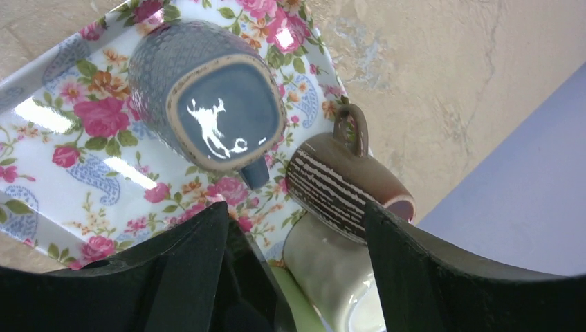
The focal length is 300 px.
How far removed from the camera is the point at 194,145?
110mm

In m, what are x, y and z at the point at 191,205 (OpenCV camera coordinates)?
(-0.073, 0.029, 0.216)

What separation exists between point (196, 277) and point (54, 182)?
13.2 centimetres

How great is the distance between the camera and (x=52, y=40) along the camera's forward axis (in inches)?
5.97

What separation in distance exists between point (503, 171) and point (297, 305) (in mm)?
314

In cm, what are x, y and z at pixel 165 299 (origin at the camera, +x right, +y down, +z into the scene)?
(-3.3, 3.4, 7.6)

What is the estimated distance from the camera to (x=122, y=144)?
181 millimetres

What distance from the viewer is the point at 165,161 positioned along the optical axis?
7.71 inches

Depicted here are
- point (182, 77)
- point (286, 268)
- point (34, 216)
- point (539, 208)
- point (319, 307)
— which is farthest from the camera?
point (539, 208)

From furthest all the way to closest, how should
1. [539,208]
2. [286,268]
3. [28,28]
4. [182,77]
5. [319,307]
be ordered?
[539,208], [286,268], [319,307], [28,28], [182,77]

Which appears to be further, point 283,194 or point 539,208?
point 539,208

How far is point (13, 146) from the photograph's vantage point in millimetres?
159

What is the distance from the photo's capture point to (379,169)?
202 millimetres

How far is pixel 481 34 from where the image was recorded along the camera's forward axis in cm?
28.3

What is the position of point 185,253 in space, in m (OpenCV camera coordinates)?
(-0.032, 0.026, 0.090)

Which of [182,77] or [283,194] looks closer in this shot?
[182,77]

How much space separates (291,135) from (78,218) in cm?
15.0

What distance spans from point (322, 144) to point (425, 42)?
132 mm

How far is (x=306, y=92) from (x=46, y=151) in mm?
163

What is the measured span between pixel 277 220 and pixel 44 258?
160 millimetres

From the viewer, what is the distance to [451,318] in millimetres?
66

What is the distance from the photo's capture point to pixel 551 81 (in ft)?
1.219
